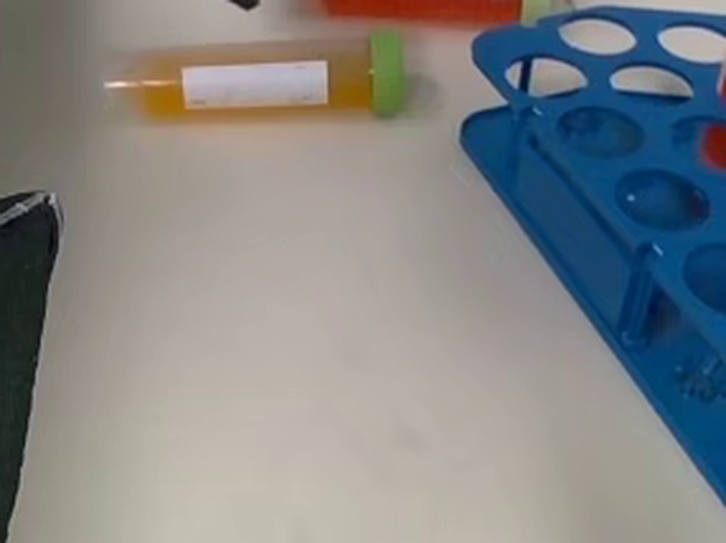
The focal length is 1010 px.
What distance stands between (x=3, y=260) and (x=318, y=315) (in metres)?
0.239

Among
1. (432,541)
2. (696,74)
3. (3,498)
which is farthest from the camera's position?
(696,74)

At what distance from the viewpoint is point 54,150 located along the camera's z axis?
379mm

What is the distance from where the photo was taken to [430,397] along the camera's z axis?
30.1 centimetres

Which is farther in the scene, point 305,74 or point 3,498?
point 305,74

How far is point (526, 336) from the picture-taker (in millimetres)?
320

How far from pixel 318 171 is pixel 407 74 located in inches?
2.85

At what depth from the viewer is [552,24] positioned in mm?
370

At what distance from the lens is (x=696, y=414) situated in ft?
0.960

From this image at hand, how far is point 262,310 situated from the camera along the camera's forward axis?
12.72 inches

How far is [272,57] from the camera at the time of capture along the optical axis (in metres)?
0.392

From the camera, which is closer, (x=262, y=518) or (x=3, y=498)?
(x=3, y=498)

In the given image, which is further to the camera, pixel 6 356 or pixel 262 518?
pixel 262 518

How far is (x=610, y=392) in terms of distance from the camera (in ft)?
1.001

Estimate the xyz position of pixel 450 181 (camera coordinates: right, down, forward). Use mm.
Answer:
(32, -34, 371)

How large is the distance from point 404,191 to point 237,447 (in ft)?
0.401

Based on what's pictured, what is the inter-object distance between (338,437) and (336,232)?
0.280ft

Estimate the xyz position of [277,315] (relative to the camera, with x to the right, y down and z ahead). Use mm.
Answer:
(-27, 13, 323)

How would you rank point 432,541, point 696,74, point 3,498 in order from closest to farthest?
point 3,498
point 432,541
point 696,74

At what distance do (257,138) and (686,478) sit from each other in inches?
7.67

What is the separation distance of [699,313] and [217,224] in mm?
164

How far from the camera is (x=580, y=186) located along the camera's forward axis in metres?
0.304

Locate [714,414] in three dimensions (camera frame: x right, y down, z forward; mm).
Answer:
(98, 39, 292)
